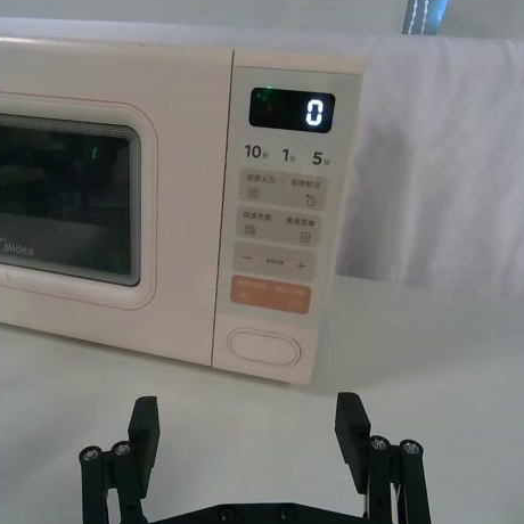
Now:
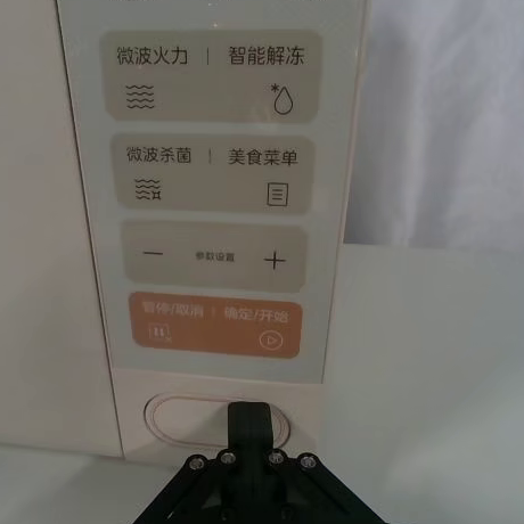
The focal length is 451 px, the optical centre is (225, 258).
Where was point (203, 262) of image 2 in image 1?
[269, 264]
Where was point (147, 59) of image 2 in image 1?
[258, 179]
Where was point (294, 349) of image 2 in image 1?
[306, 310]
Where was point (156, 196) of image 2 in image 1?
[253, 233]
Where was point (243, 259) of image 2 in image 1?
[287, 264]
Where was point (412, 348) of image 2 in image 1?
[381, 341]
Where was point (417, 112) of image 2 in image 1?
[412, 188]
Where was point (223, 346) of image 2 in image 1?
[273, 306]
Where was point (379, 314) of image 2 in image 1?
[365, 321]
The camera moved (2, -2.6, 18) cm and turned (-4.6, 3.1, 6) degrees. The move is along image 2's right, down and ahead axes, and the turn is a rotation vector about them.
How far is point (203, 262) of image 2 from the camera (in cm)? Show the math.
Same point in image 1: (269, 264)
Lens distortion: small
Corrected for the turn = (269, 264) rotated by (4.6, -3.1, -6) degrees = (243, 224)
Parallax in x = 243 - 203 = 40 px
Pixels from centre = 243 - 225 = 18 px
Depth = (focal length * move right - pixels from centre * move ahead) / parallax = (451 * 2 - 18 * 18) / 40 = (902 - 324) / 40 = 578 / 40 = 14.4 cm
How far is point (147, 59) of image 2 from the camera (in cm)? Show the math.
Same point in image 1: (258, 179)
Lens distortion: small
Corrected for the turn = (258, 179) rotated by (4.6, -3.1, -6) degrees = (223, 140)
Parallax in y = 140 - 59 = 81 px
Pixels from centre = 140 - 258 = -118 px
Depth = (focal length * move down - pixels from centre * move ahead) / parallax = (451 * (-2.6) - (-118) * 18) / 81 = (-1172.6 - (-2124)) / 81 = 951.4 / 81 = 11.7 cm
